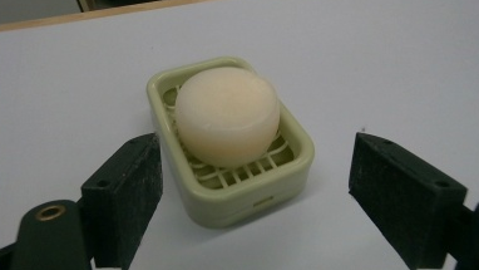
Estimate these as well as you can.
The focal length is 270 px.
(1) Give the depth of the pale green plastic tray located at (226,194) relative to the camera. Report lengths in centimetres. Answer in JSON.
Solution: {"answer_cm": 14.4}
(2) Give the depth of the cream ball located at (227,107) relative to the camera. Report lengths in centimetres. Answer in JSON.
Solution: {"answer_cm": 16.1}
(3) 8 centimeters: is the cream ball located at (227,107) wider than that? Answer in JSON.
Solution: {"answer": false}
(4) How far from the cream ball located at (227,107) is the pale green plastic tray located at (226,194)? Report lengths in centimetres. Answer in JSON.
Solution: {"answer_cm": 5.0}
